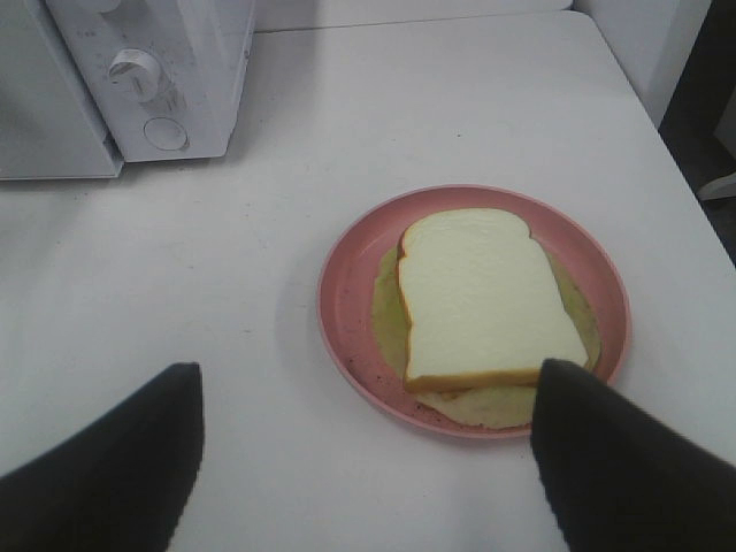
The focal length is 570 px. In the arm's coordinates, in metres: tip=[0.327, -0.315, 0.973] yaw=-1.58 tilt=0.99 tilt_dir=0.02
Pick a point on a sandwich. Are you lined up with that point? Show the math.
Sandwich: pixel (483, 301)
Where the gripper would land, going straight down: below the picture
Gap right in the picture ≈ 0.071 m
Gap up in the picture ≈ 0.144 m
Picture right, in the arm's axes = (cos(yaw), sin(yaw)) = (cos(-1.58), sin(-1.58)) = (-0.009, -1.000)
Picture up, in the arm's axes = (-sin(yaw), cos(yaw)) = (1.000, -0.009)
Move = gap right × picture right + gap up × picture up = 0.071 × (-0.009, -1.000) + 0.144 × (1.000, -0.009) = (0.143, -0.072) m
Target = tip + move = (0.327, -0.315) + (0.143, -0.072) = (0.470, -0.387) m
Length of the move = √(0.143² + (-0.072)²) = 0.160 m
Lined up (within 0.02 m)? 0.160 ≥ 0.02, so no
